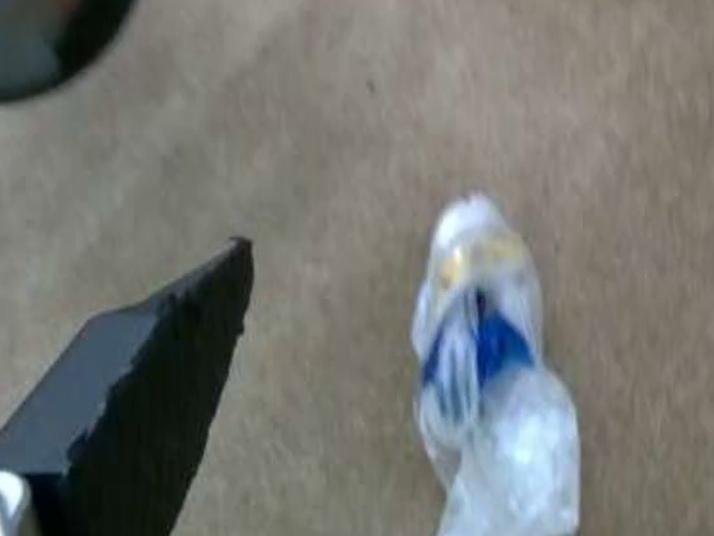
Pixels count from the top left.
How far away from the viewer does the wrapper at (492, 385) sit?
312 mm.
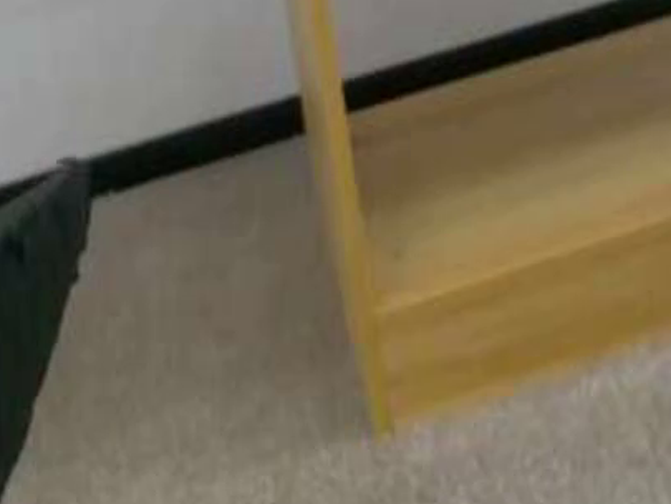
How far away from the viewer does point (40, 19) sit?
1127 mm.
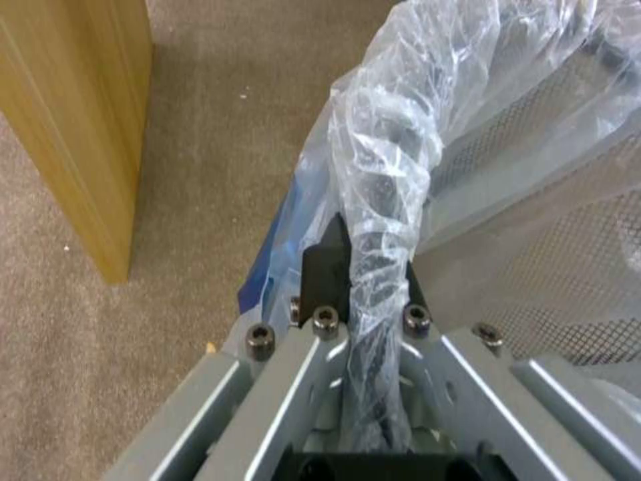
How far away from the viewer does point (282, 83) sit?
617 mm.
